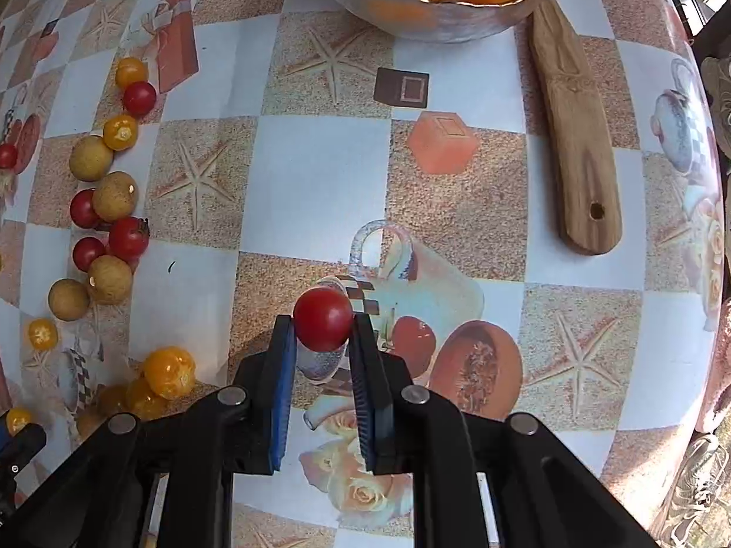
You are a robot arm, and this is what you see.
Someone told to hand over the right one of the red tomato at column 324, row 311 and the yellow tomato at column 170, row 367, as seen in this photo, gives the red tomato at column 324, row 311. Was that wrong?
no

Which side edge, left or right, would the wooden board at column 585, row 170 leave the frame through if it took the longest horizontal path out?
left

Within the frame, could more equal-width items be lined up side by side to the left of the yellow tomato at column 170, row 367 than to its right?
no

